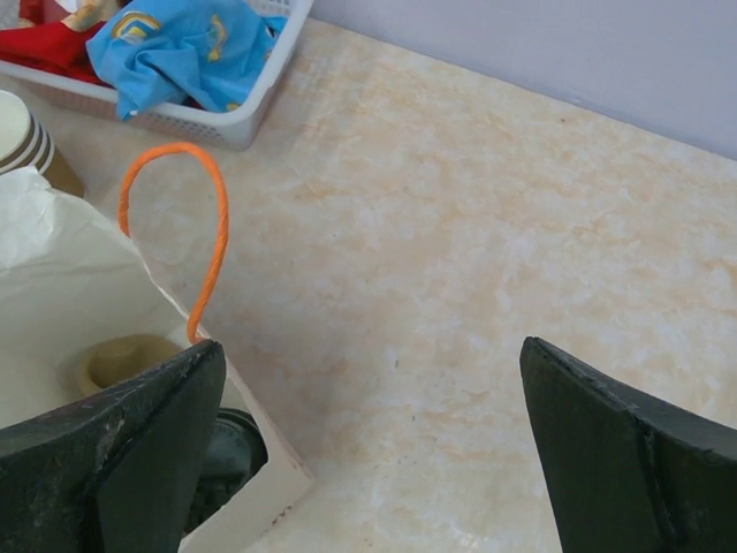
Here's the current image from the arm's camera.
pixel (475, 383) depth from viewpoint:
497 millimetres
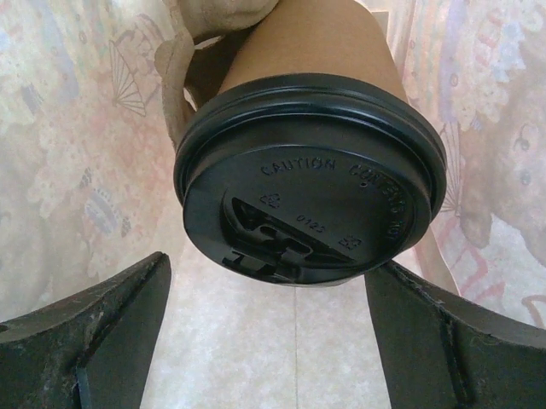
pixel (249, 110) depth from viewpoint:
93 millimetres
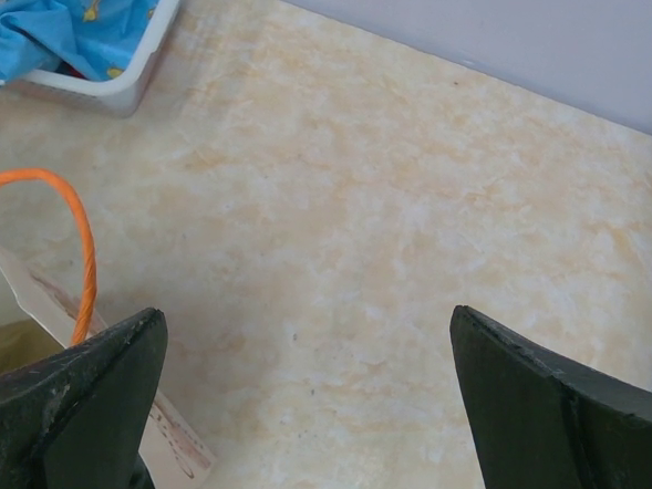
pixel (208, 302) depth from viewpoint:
485 millimetres
